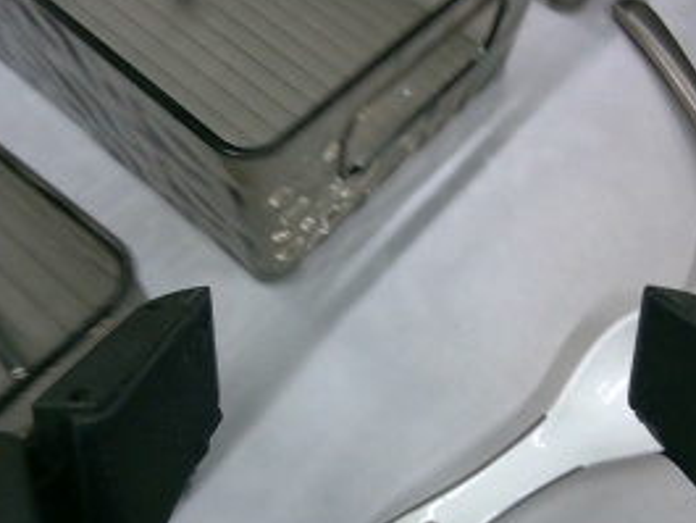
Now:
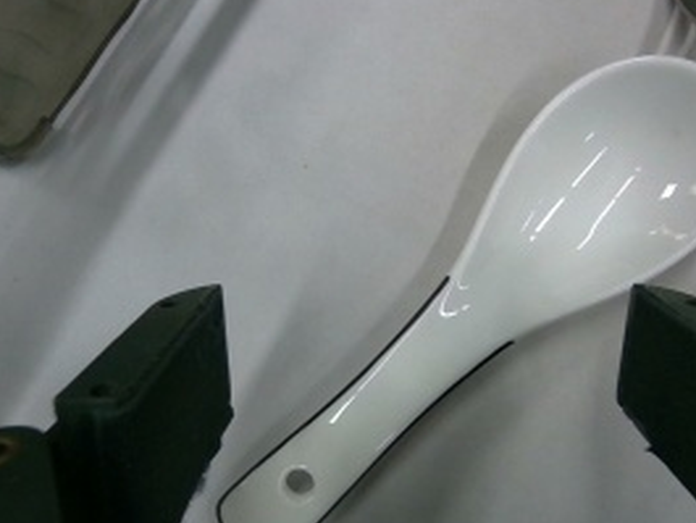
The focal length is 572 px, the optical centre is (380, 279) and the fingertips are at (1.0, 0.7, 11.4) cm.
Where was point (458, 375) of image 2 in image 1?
[546, 480]
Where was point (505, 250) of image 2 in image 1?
[585, 406]
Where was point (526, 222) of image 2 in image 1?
[601, 388]
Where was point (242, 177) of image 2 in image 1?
[413, 322]
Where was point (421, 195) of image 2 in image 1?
[527, 359]
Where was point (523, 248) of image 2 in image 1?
[597, 407]
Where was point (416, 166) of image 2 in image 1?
[527, 339]
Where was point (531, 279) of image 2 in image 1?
[600, 430]
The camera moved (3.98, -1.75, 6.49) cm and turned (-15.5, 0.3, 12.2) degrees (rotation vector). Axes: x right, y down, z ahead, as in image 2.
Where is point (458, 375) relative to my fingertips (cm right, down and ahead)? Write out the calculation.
Same point in image 1: (546, 480)
Lens distortion: small
Without the rotation = (546, 480) rotated by (15.5, -0.3, -12.2) degrees = (556, 282)
Disparity in x = 556 − 458 = 98 px
Pixels from centre = 556 − 380 = 176 px
Depth = (focal length × move right − pixels from centre × move ahead) / disparity = (572 × 3.98 − 176 × 6.49) / 98 = (2276.56 − 1142.24) / 98 = 1134.32 / 98 = 11.6 cm
Right of the camera = (x − centre x) × depth / focal length = (458 − 380) × 11.6 / 572 = 1.6 cm
Down from the camera = (y − centre y) × depth / focal length = (375 − 279) × 11.6 / 572 = 1.9 cm
Offset = (right, down, depth) − fingertips = (1.6, 1.9, 11.6) − (1.0, 0.7, 11.4) = (0.6, 1.2, 0.2) cm
Would the fingertips close on that exact spot? maybe
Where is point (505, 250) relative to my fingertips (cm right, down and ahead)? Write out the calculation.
Same point in image 1: (585, 406)
Lens distortion: small
Without the rotation = (585, 406) rotated by (15.5, -0.3, -12.2) degrees = (585, 205)
Disparity in x = 585 − 505 = 80 px
Pixels from centre = 585 − 380 = 205 px
Depth = (focal length × move right − pixels from centre × move ahead) / disparity = (572 × 3.98 − 205 × 6.49) / 80 = (2276.56 − 1330.45) / 80 = 946.11 / 80 = 11.8 cm
Right of the camera = (x − centre x) × depth / focal length = (505 − 380) × 11.8 / 572 = 2.6 cm
Down from the camera = (y − centre y) × depth / focal length = (250 − 279) × 11.8 / 572 = -0.6 cm
Offset = (right, down, depth) − fingertips = (2.6, -0.6, 11.8) − (1.0, 0.7, 11.4) = (1.6, -1.3, 0.4) cm
Would the fingertips close on that exact spot? maybe
